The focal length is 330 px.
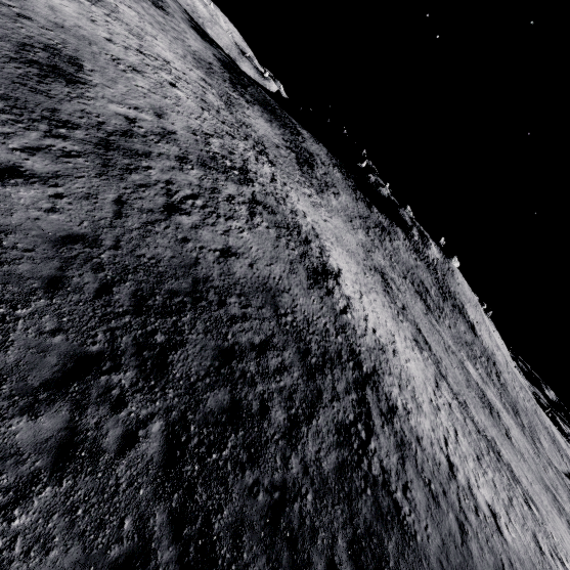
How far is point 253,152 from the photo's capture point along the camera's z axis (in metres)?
32.0

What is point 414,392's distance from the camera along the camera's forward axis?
20214mm

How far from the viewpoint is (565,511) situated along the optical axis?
3563 centimetres

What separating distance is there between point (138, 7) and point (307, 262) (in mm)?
39456

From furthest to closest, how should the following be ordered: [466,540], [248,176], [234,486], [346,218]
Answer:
[346,218], [248,176], [466,540], [234,486]

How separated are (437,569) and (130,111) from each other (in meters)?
23.0

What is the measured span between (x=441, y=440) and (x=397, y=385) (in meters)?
3.51

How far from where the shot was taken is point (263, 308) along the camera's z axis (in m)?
13.9

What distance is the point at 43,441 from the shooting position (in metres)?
6.24

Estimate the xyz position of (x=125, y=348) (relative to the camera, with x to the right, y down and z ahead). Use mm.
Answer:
(-4132, 1623, 8515)

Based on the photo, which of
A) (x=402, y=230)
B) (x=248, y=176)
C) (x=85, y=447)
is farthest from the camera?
(x=402, y=230)

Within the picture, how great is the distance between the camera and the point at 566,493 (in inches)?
1697

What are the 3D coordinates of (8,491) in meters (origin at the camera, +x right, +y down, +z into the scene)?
(-4.57, 3.41, 5.54)

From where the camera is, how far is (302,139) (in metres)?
69.5

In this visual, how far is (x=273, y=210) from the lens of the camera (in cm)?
2356

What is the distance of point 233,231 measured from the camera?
54.2ft

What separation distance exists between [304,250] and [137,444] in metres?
17.1

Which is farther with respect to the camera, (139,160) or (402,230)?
(402,230)

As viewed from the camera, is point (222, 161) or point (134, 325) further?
point (222, 161)

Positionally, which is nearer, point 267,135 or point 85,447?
point 85,447

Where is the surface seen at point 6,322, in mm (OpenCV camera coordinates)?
(-5999, 801, 7048)

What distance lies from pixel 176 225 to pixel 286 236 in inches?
372

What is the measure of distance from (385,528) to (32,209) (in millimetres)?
14118
